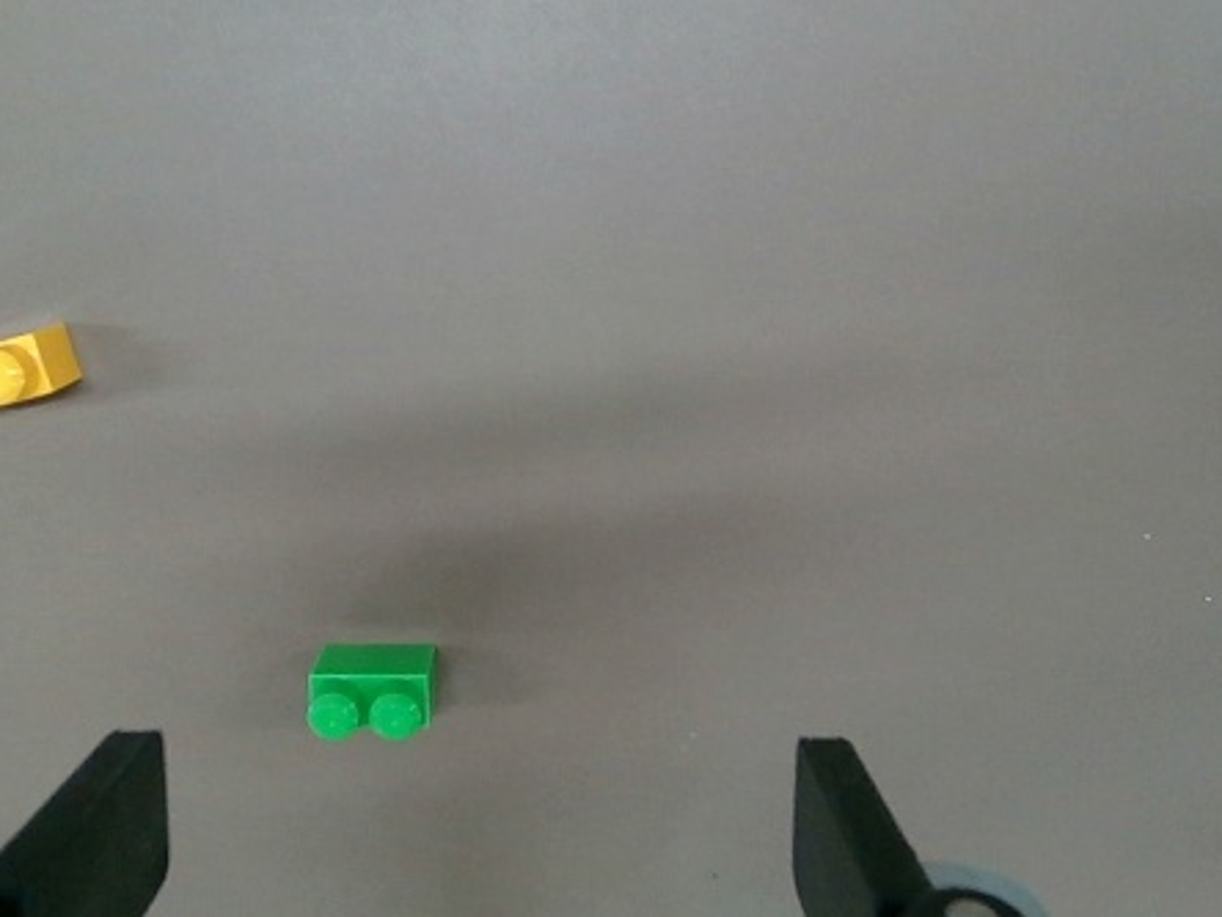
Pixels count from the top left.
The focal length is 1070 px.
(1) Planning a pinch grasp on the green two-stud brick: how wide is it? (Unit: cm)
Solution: 6.4
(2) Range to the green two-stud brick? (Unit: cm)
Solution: 55.5
